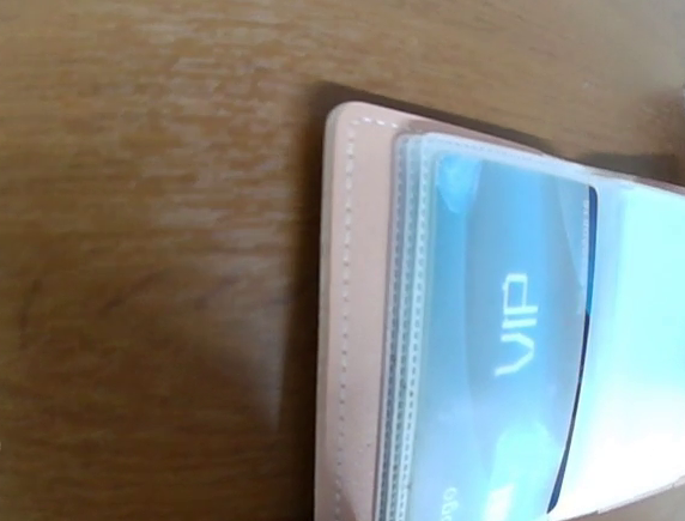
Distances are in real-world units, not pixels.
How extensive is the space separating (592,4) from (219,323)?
14.1cm

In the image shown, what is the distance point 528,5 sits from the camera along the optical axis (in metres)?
0.111

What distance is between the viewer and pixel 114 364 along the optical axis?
0.228 feet

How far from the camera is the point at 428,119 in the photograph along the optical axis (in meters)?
0.096

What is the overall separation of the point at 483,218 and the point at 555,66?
0.194ft

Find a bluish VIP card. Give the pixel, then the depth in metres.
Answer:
(497, 358), 0.092 metres

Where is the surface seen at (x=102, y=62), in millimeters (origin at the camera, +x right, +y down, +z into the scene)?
(-36, -30, 66)

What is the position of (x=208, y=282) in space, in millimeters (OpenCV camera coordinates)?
(-21, 3, 77)

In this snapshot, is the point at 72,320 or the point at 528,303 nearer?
the point at 72,320

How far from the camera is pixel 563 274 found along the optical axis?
0.100m

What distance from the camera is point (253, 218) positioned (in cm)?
8.0

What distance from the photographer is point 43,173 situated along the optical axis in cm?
6.3

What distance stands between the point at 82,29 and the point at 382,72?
0.054m

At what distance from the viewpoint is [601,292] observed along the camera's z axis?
10.7 centimetres

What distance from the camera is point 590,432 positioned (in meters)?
0.111

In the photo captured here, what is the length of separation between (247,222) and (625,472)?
4.92 inches

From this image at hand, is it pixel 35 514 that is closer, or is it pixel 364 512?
pixel 35 514
